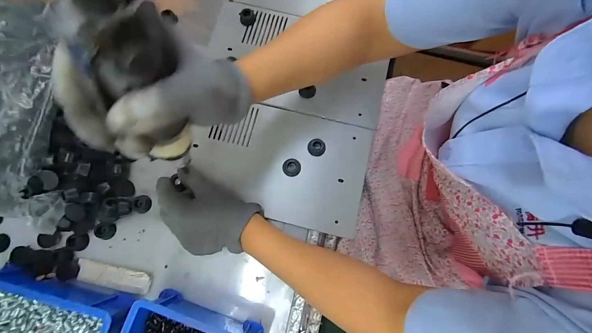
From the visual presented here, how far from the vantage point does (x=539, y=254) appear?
17.4 centimetres

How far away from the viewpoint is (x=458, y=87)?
245mm

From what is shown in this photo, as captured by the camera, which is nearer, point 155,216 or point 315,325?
point 315,325

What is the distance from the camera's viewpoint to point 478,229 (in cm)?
22.7

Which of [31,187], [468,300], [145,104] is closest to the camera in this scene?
[145,104]

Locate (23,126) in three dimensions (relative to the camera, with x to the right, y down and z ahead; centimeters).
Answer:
(-33.4, -4.8, 32.4)

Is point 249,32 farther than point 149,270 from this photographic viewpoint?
Yes

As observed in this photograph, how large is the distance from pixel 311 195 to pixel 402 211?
18.1 centimetres

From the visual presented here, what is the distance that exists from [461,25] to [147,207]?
16.38 inches

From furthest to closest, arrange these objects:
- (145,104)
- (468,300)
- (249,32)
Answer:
(249,32), (468,300), (145,104)

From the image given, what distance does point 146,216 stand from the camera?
0.371 m

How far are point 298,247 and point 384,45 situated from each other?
0.847 feet

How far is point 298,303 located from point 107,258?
259mm

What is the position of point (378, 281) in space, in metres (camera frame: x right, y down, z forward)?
(0.092, 0.129, 0.296)

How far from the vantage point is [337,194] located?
358mm

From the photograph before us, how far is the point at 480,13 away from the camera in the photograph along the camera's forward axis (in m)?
0.221

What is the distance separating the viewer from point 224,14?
1.355 feet

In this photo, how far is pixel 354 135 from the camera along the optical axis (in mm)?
373

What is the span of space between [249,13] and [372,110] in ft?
0.780

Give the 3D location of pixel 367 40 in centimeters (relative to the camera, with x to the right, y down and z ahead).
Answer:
(7.9, -13.9, 29.3)

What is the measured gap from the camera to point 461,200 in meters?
0.237

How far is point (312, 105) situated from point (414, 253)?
290mm

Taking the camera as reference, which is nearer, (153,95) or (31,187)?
(153,95)
